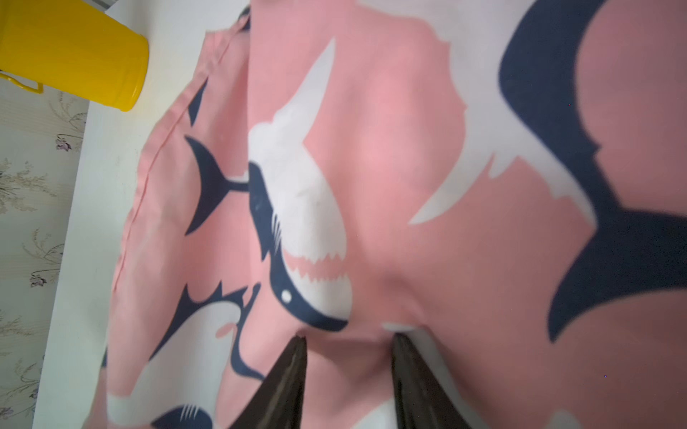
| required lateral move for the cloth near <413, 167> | right |
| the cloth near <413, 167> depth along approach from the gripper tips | 0.02 meters |
